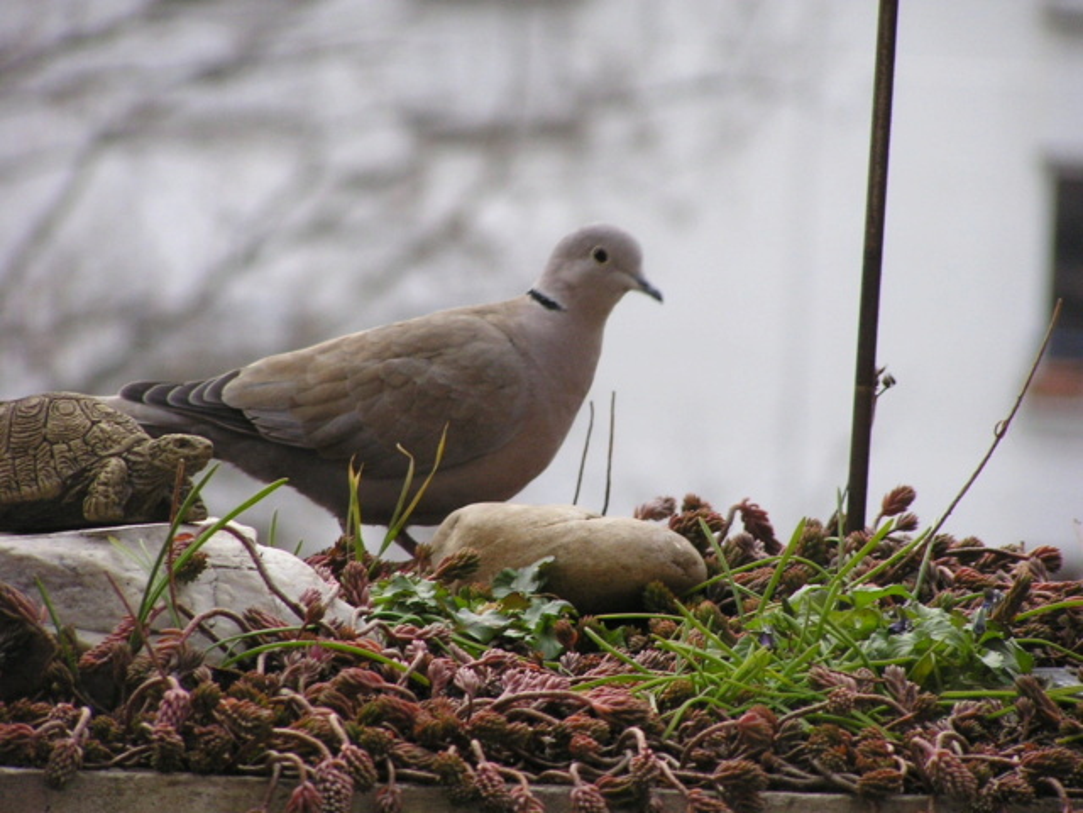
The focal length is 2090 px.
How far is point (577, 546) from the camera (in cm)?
92.5
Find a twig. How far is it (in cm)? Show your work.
Location: (992, 446)
Edge pixels: (914, 595), (1060, 300)
Size in pixels = sqrt((1060 - 914)^2 + (595 - 300)^2) = 329 px
True size: about 13.6 cm
Distance from the camera = focal length * true size / size in pixels = 2090 * 13.6 / 329 = 86.4 cm
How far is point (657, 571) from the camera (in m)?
0.918
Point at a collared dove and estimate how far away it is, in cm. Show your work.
Location: (418, 393)
Edge pixels: (149, 429), (657, 297)
Size in pixels = sqrt((657 - 149)^2 + (429 - 297)^2) = 525 px
True size: about 29.3 cm
Distance from the camera = focal length * true size / size in pixels = 2090 * 29.3 / 525 = 116.6 cm
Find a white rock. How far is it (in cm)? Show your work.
Location: (577, 551)
Edge pixels: (439, 530), (706, 575)
Size in pixels = sqrt((706 - 439)^2 + (575 - 530)^2) = 271 px
True size: about 12.0 cm
Distance from the camera = focal length * true size / size in pixels = 2090 * 12.0 / 271 = 92.5 cm
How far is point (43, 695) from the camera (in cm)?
76.4
